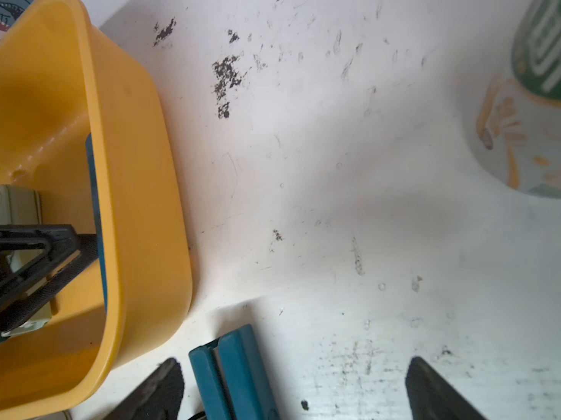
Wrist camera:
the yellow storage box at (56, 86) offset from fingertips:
left: 20.7 cm, up: 8.9 cm and forward: 18.2 cm
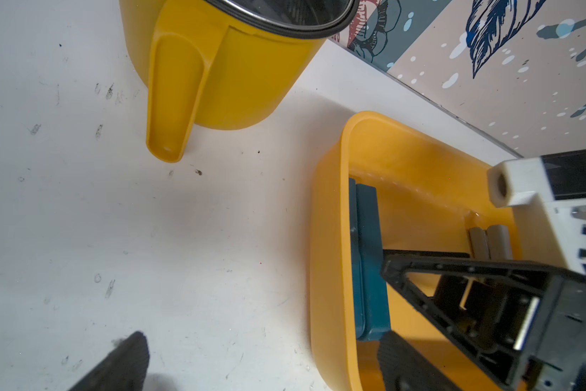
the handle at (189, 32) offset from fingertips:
left: 3.5 cm, up: 10.6 cm and forward: 7.4 cm
